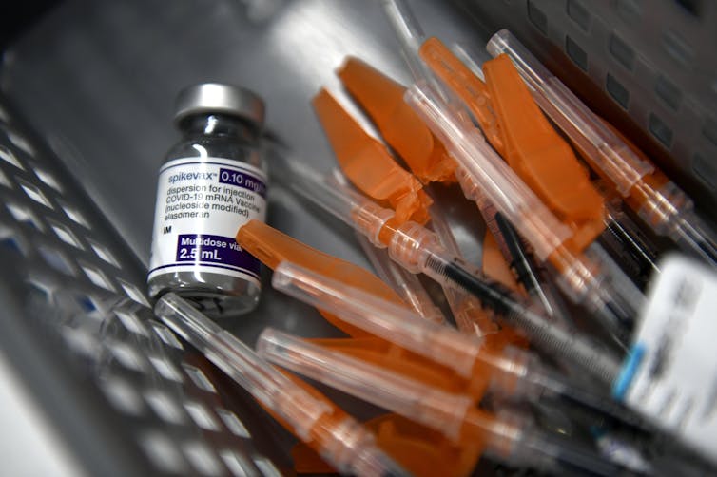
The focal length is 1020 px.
How far back from the lens is the vaccine vial near [210, 200]? Answer in a sentence.
I'd estimate 9.1in.
Check whether the distance from the camera to the surface at [605, 51] exceeds 4.3in. (yes/no)
Yes
Checking: how far is the hole in metal tray near [123, 395] from the syringe near [443, 342]? Tell me briefly.
2.5in
